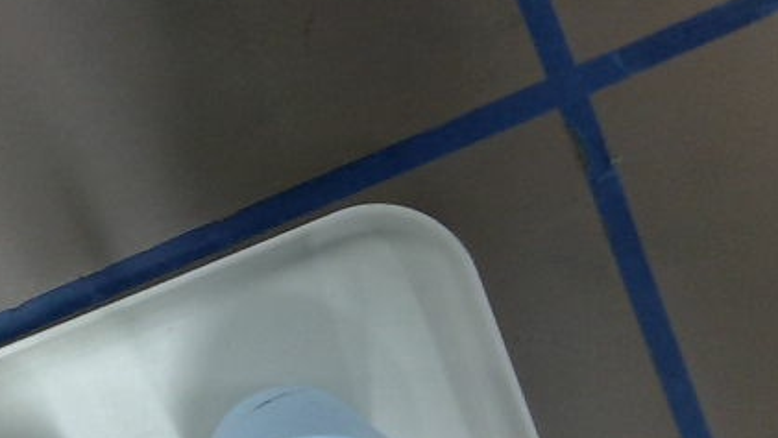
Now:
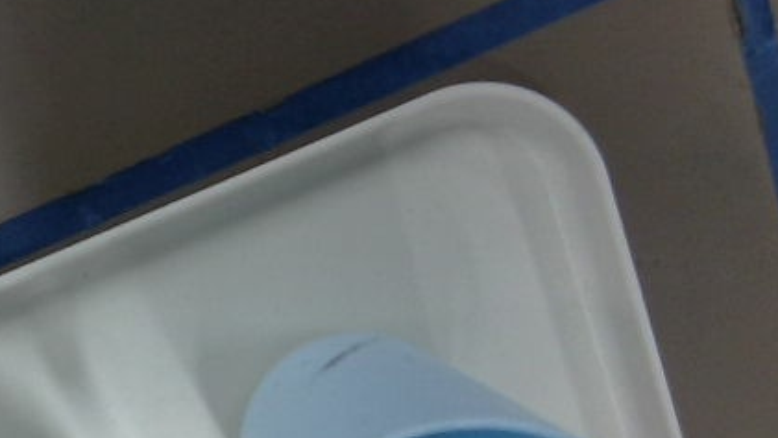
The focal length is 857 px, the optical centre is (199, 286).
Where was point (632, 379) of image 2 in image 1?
[511, 428]
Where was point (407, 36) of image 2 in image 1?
[328, 168]
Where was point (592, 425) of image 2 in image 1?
out of view
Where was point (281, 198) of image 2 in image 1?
[236, 284]
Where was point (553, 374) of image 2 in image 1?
[449, 422]
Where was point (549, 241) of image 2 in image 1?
[441, 319]
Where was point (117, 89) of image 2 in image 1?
[116, 205]
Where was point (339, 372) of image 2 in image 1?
[265, 412]
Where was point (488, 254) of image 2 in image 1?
[394, 328]
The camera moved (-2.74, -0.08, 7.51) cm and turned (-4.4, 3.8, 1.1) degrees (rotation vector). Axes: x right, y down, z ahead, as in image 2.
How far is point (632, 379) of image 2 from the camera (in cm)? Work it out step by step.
Same point in image 1: (511, 428)
Lens distortion: small
Corrected for the turn = (511, 428) rotated by (4.4, -3.8, -1.1) degrees = (447, 354)
Disparity in x = 447 - 632 = -185 px
Pixels from centre = 447 - 199 = 248 px
Depth = (focal length * move right - pixels from centre * move ahead) / disparity = (857 * (-2.74) - 248 * 7.51) / (-185) = (-2348.18 - 1862.48) / (-185) = -4210.66 / (-185) = 22.8 cm
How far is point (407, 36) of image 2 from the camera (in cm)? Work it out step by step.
Same point in image 1: (328, 168)
Lens distortion: small
Corrected for the turn = (328, 168) rotated by (4.4, -3.8, -1.1) degrees = (269, 99)
Disparity in x = 269 - 407 = -138 px
Pixels from centre = 269 - 199 = 70 px
Depth = (focal length * move right - pixels from centre * move ahead) / disparity = (857 * (-2.74) - 70 * 7.51) / (-138) = (-2348.18 - 525.7) / (-138) = -2873.88 / (-138) = 20.8 cm
